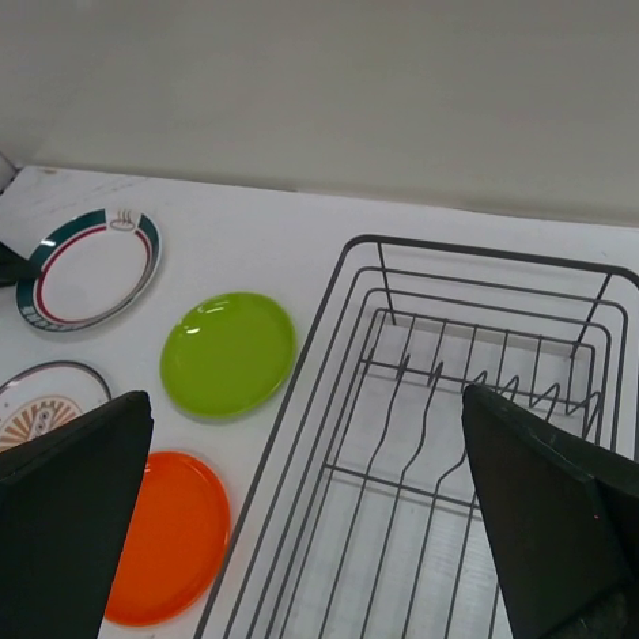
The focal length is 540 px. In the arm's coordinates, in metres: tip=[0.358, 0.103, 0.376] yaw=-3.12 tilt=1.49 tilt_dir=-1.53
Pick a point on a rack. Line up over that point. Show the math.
Rack: at (359, 551)
Going straight down, the gripper lands at: (402, 598)
Error right in the image ≈ -0.032 m
Error up in the image ≈ 0.039 m
Image right, in the arm's axes = (cos(yaw), sin(yaw)) = (cos(-3.12), sin(-3.12)) = (-1.000, -0.022)
Image up, in the arm's axes = (-sin(yaw), cos(yaw)) = (0.022, -1.000)
Move = error right × image right + error up × image up = -0.032 × (-1.000, -0.022) + 0.039 × (0.022, -1.000) = (0.033, -0.038) m
Target = tip + move = (0.358, 0.103) + (0.033, -0.038) = (0.391, 0.065) m
Length of the move = √(0.033² + (-0.038)²) = 0.050 m
Lined up to begin with (within 0.02 m)? 0.050 ≥ 0.02, so no
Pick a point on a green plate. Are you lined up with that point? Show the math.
Green plate: at (230, 350)
Going straight down, the gripper lands at: (402, 598)
Error right in the image ≈ -0.164 m
Error up in the image ≈ 0.250 m
Image right, in the arm's axes = (cos(yaw), sin(yaw)) = (cos(-3.12), sin(-3.12)) = (-1.000, -0.022)
Image up, in the arm's axes = (-sin(yaw), cos(yaw)) = (0.022, -1.000)
Move = error right × image right + error up × image up = -0.164 × (-1.000, -0.022) + 0.250 × (0.022, -1.000) = (0.170, -0.246) m
Target = tip + move = (0.358, 0.103) + (0.170, -0.246) = (0.528, -0.143) m
Length of the move = √(0.170² + (-0.246)²) = 0.299 m
Lined up (within 0.02 m)? 0.299 ≥ 0.02, so no
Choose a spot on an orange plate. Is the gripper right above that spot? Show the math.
Orange plate: at (178, 529)
Going straight down, the gripper lands at: (402, 598)
Error right in the image ≈ -0.199 m
Error up in the image ≈ 0.064 m
Image right, in the arm's axes = (cos(yaw), sin(yaw)) = (cos(-3.12), sin(-3.12)) = (-1.000, -0.022)
Image up, in the arm's axes = (-sin(yaw), cos(yaw)) = (0.022, -1.000)
Move = error right × image right + error up × image up = -0.199 × (-1.000, -0.022) + 0.064 × (0.022, -1.000) = (0.200, -0.060) m
Target = tip + move = (0.358, 0.103) + (0.200, -0.060) = (0.558, 0.043) m
Length of the move = √(0.200² + (-0.060)²) = 0.209 m
Lined up (within 0.02 m)? 0.209 ≥ 0.02, so no
